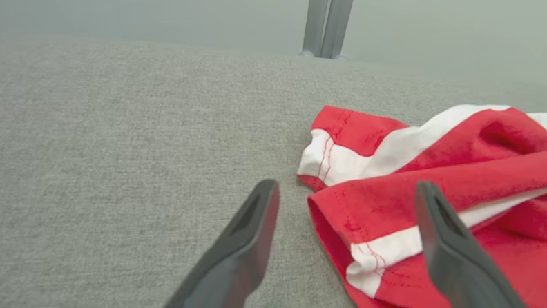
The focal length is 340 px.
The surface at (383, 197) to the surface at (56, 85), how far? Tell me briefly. Just about 222 mm.
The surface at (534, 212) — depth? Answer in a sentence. That's 138 mm.
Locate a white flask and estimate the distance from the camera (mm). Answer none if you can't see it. none
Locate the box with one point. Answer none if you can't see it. none
